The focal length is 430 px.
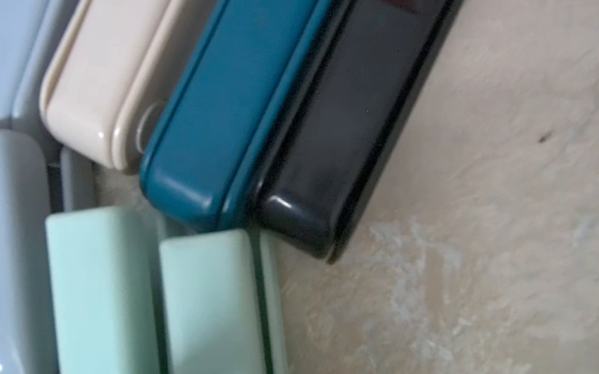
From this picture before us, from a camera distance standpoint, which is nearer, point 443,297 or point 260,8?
point 260,8

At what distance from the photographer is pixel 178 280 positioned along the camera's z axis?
0.099 m

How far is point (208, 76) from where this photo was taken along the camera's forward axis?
0.349 ft

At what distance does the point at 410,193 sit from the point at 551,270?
0.044 metres

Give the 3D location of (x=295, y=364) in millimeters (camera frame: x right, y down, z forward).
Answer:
(-2, 51, 129)

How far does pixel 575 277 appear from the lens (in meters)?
0.128

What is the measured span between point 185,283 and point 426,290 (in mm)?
72

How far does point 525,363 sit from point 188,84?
11.9 centimetres

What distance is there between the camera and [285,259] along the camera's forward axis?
0.132 meters

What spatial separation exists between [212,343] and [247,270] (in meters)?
0.018

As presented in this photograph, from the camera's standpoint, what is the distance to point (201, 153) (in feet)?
0.344

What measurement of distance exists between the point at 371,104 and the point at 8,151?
0.092 metres

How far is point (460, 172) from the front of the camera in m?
0.132

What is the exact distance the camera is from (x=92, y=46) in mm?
109

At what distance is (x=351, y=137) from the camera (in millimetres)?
103

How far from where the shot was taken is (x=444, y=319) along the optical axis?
5.06 inches

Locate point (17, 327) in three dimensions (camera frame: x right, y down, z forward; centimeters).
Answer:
(-7.2, 3.3, 10.1)

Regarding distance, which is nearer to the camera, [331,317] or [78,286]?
[78,286]

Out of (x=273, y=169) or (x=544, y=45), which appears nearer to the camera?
(x=273, y=169)

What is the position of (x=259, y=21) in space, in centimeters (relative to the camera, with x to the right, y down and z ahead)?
(-1.1, -3.8, 10.6)
